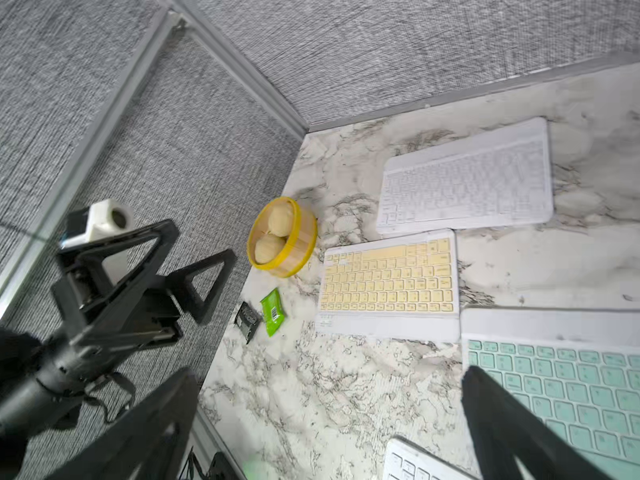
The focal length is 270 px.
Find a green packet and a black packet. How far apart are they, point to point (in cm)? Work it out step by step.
Green packet: at (273, 311), depth ≈ 58.3 cm
Black packet: at (248, 320), depth ≈ 63.0 cm
Gap across the image ≈ 7.5 cm
Depth gap = 63.0 − 58.3 = 4.7 cm
Distance = √(gap across the image² + depth gap²) = √(7.5² + 4.7²) = 8.9 cm
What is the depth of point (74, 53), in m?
0.498
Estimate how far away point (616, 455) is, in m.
0.237
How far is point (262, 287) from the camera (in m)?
0.660
